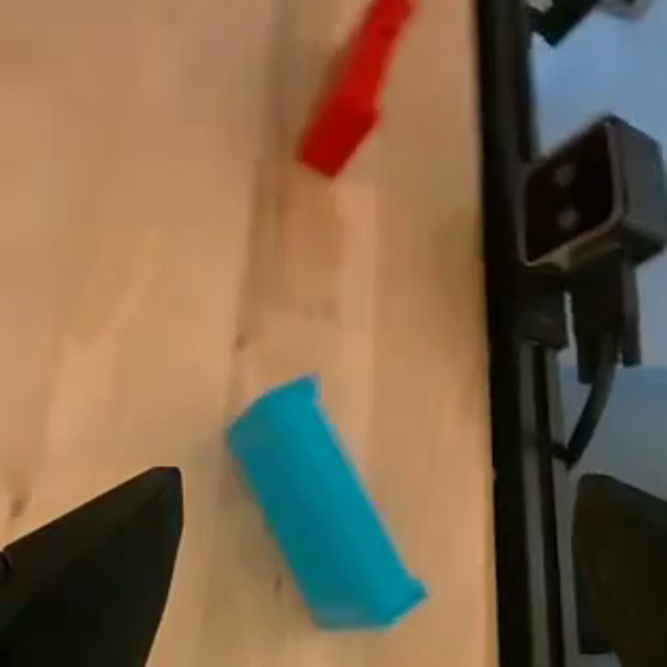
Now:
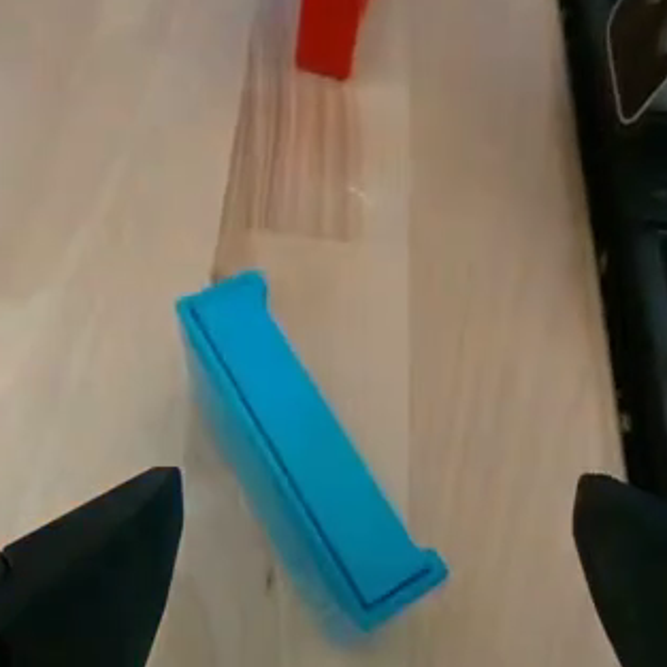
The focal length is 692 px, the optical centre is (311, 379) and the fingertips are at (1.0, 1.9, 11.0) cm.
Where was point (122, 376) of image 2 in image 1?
[171, 417]
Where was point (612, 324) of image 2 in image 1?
[494, 401]
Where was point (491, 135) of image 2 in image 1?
[430, 241]
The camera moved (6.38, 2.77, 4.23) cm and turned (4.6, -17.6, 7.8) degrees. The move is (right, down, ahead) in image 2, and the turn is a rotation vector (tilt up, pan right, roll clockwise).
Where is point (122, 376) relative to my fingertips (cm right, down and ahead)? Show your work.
In image 1: (171, 417)
Lens distortion: small
Corrected for the turn = (171, 417) rotated by (-4.6, 17.6, -7.8) degrees = (395, 477)
Shift in x = 395 − 122 = 273 px
Pixels from centre = 395 − 311 = 84 px
Depth = (focal length × move right − pixels from centre × move ahead) / shift = (692 × 6.38 − 84 × 4.23) / 273 = (4414.96 − 355.32) / 273 = 4059.64 / 273 = 14.9 cm
Right of the camera = (x − centre x) × depth / focal length = (122 − 311) × 14.9 / 692 = -4.1 cm
Down from the camera = (y − centre y) × depth / focal length = (376 − 379) × 14.9 / 692 = -0.1 cm
Offset = (right, down, depth) − fingertips = (-4.1, -0.1, 14.9) − (1.0, 1.9, 11.0) = (-5.1, -2.0, 3.9) cm
Between the fingers? no
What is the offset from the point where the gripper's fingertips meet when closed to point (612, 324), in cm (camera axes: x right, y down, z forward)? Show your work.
In image 1: (494, 401)
Lens distortion: small
Corrected for the turn = (494, 401) rotated by (-4.6, 17.6, -7.8) degrees = (757, 420)
Shift in x = 757 − 612 = 145 px
Pixels from centre = 757 − 311 = 446 px
Depth = (focal length × move right − pixels from centre × move ahead) / shift = (692 × 6.38 − 446 × 4.23) / 145 = (4414.96 − 1886.58) / 145 = 2528.38 / 145 = 17.4 cm
Right of the camera = (x − centre x) × depth / focal length = (612 − 311) × 17.4 / 692 = 7.6 cm
Down from the camera = (y − centre y) × depth / focal length = (324 − 379) × 17.4 / 692 = -1.4 cm
Offset = (right, down, depth) − fingertips = (7.6, -1.4, 17.4) − (1.0, 1.9, 11.0) = (6.6, -3.3, 6.4) cm
Between the fingers? no
